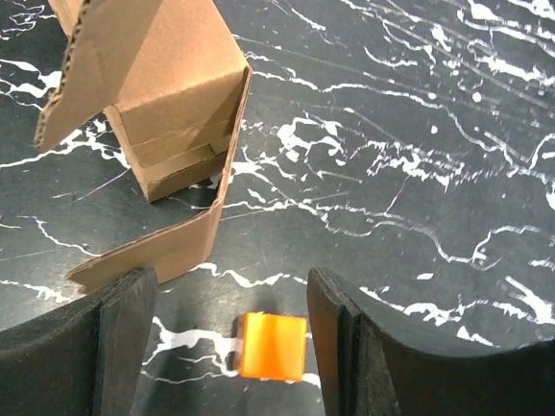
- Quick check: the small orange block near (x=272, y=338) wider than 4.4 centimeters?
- no
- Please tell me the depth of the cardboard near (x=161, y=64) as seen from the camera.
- about 0.13 meters
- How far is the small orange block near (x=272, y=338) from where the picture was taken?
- about 0.17 meters
